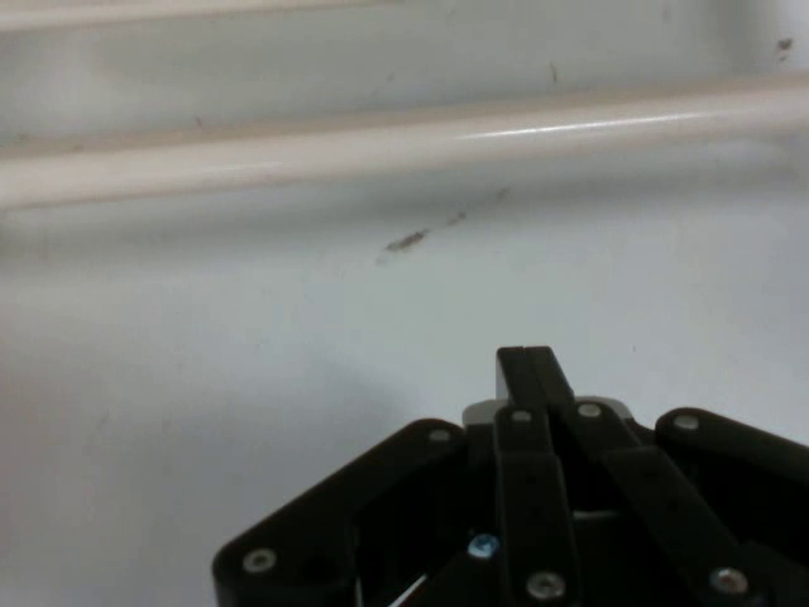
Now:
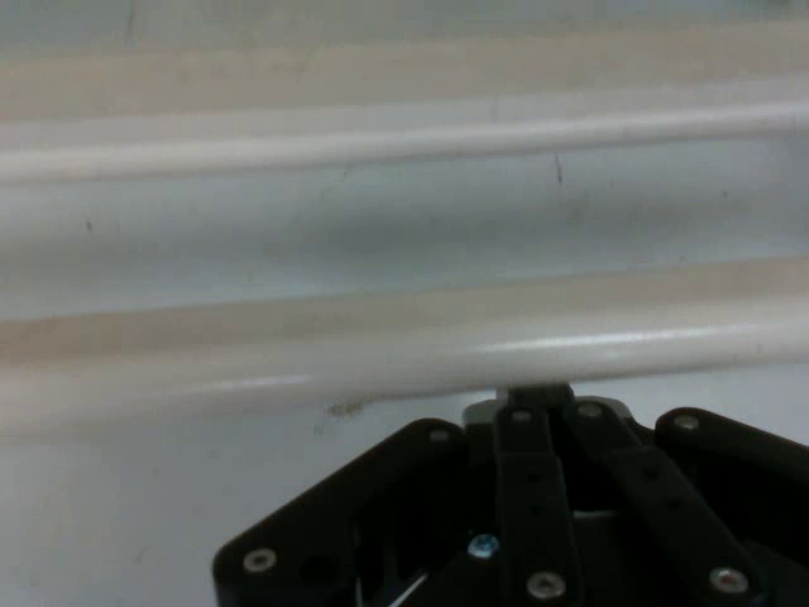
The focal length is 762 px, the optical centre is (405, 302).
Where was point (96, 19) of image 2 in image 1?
out of view
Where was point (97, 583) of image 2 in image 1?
[238, 357]
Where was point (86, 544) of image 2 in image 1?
[227, 332]
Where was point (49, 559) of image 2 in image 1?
[203, 342]
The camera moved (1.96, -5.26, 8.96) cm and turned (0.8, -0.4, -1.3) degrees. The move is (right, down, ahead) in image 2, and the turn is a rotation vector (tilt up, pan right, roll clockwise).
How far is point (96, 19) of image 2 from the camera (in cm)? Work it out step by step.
Same point in image 1: out of view, so can't triangulate
Estimated depth ≈ 29.6 cm
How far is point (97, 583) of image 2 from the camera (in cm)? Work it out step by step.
Same point in image 1: (238, 357)
Lens distortion: small
Without the rotation = (238, 357) rotated by (-0.8, 0.4, 1.3) degrees = (242, 364)
Shift in y = 364 - 583 = -219 px
Pixels from centre = 364 - 302 = 62 px
Depth = (focal length × move down - pixels from centre × move ahead) / shift = (762 × (-5.26) - 62 × 8.96) / (-219) = (-4008.12 - 555.52) / (-219) = -4563.64 / (-219) = 20.8 cm
